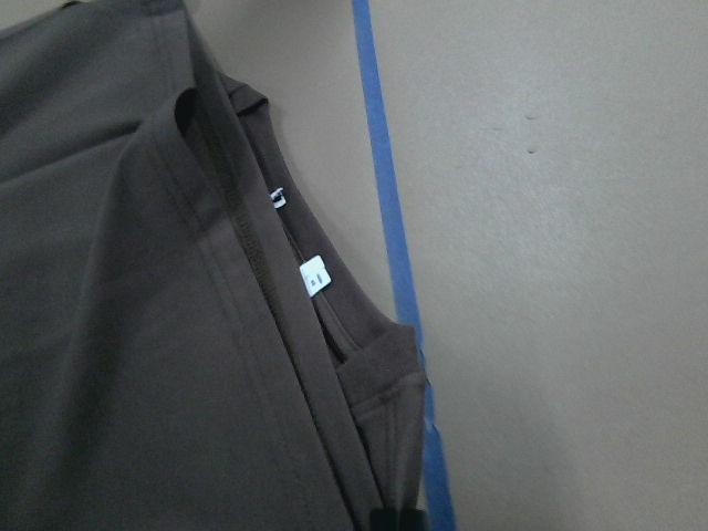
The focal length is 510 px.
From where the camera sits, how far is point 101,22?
31.5 centimetres

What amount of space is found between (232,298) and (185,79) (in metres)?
0.14

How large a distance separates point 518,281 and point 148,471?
0.18m

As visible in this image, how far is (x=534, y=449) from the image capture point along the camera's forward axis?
0.662 ft

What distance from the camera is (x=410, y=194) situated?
255mm

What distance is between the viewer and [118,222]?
0.25 meters

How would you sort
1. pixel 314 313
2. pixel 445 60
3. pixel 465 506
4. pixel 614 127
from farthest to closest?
pixel 445 60
pixel 614 127
pixel 314 313
pixel 465 506

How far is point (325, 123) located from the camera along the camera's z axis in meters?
0.28

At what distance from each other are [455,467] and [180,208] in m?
0.17

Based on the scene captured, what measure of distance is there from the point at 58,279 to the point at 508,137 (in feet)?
0.78

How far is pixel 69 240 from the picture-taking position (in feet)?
0.85

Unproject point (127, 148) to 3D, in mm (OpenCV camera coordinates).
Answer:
(-119, -60, 269)

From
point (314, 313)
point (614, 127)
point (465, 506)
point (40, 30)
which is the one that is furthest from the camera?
point (40, 30)

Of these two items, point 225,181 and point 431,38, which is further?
point 431,38

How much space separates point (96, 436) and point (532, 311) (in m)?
0.20

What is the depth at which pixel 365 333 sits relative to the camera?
21.6 centimetres

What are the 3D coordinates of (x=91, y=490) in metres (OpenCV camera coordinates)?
(-0.109, 0.094, 0.210)

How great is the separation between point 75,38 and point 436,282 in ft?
0.87

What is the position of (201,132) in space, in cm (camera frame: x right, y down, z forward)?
(-8.3, -7.1, 27.6)

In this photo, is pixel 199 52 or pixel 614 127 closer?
pixel 614 127

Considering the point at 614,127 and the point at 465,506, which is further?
the point at 614,127

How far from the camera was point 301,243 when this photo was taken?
0.24 meters

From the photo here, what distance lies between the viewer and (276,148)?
27.2cm
